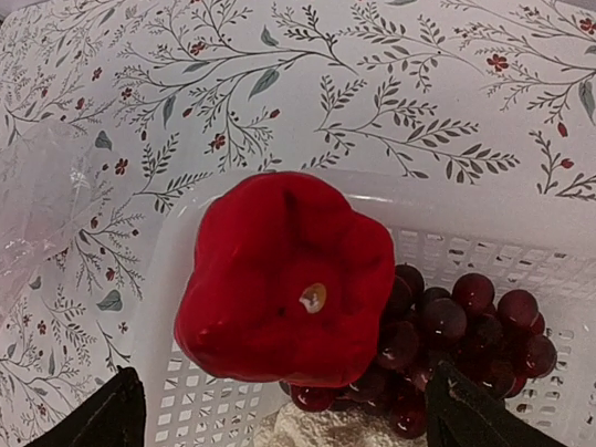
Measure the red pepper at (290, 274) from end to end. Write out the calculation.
Actual size ≈ 6.1 cm
Edge pixels: (264, 380), (315, 178)
Size in the image = √((315 - 264)² + (380 - 178)²) = 208 px
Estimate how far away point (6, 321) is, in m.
0.366
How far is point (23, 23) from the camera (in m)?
0.550
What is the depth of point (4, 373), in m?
0.350
